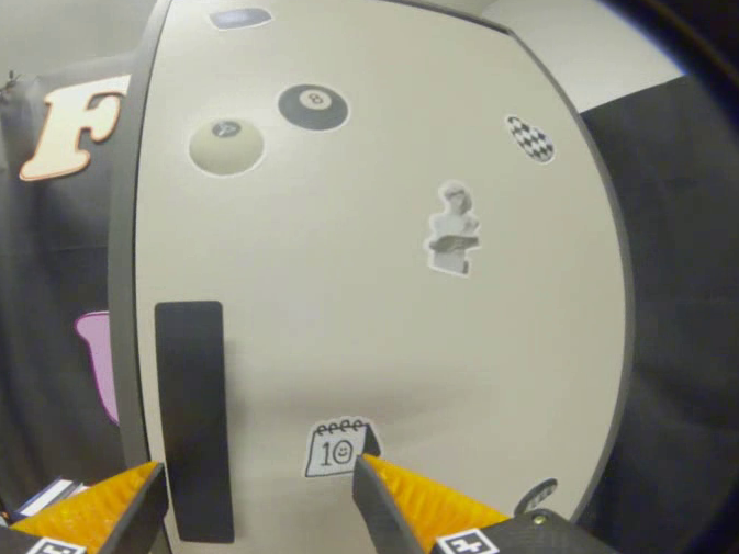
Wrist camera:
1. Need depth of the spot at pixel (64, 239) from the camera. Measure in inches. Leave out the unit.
20.0
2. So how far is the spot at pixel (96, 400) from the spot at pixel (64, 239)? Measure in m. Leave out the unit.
0.372
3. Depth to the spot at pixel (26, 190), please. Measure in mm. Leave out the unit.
485
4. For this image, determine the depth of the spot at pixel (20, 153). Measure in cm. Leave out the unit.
48.3
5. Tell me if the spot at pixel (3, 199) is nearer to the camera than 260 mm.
nope
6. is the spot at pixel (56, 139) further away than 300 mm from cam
yep
